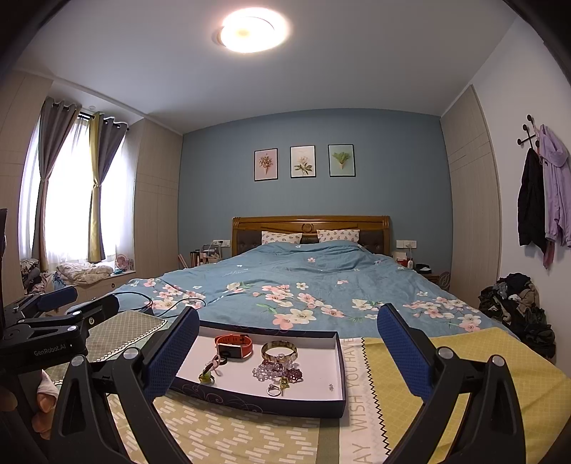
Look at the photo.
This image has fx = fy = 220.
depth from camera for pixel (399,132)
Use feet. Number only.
6.9
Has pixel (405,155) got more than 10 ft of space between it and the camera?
no
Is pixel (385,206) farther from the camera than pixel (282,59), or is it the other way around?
pixel (385,206)
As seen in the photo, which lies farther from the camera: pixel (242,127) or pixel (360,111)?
pixel (242,127)
